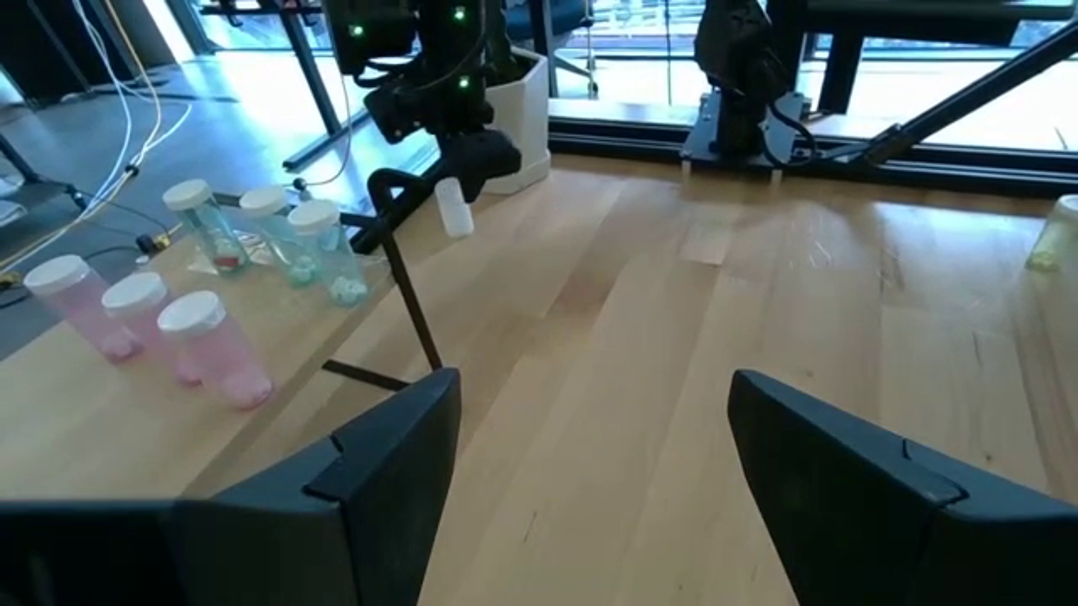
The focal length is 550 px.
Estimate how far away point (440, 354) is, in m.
0.50
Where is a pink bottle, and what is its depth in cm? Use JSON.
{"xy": [64, 283], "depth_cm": 28.7}
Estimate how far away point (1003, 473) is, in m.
0.36
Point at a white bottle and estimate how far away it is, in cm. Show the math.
Pixel: (455, 209)
Opposite edges: (446, 178), (462, 237)
Span in the image = √((462 - 446)² + (237 - 178)²) = 61 px
Physical span ≈ 7.0 cm
Depth = focal length × physical span / span in the image = 550 × 7.0 / 61 = 63.1 cm
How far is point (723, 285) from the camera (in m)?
0.53
